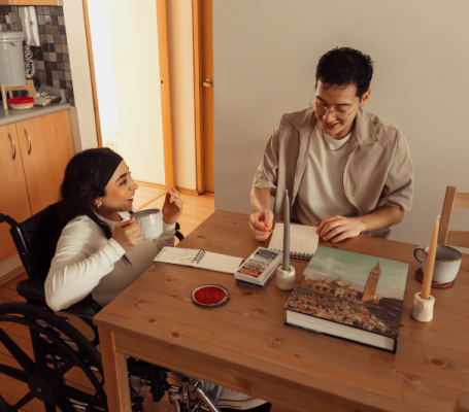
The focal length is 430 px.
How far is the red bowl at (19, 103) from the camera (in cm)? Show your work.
Edge pixels: (9, 102), (34, 102)
Physical span: about 15.5 cm
Span in the image = 34 - 9 = 25 px
Distance from the camera = focal length * physical span / span in the image = 430 * 15.5 / 25 = 266.6 cm
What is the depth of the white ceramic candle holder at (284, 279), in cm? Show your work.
Edge pixels: (281, 265), (281, 289)
Physical span: about 6.5 cm
Span in the image = 289 - 265 = 24 px
Distance from the camera = focal length * physical span / span in the image = 430 * 6.5 / 24 = 116.5 cm
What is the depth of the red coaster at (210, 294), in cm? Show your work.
Edge pixels: (191, 295), (228, 295)
Physical span: about 9.8 cm
Span in the image = 228 - 191 = 37 px
Distance from the camera = focal length * physical span / span in the image = 430 * 9.8 / 37 = 113.9 cm
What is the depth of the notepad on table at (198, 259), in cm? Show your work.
Edge pixels: (158, 252), (239, 265)
Physical span: about 24.6 cm
Span in the image = sqrt((239 - 158)^2 + (265 - 252)^2) = 82 px
Distance from the camera = focal length * physical span / span in the image = 430 * 24.6 / 82 = 129.0 cm
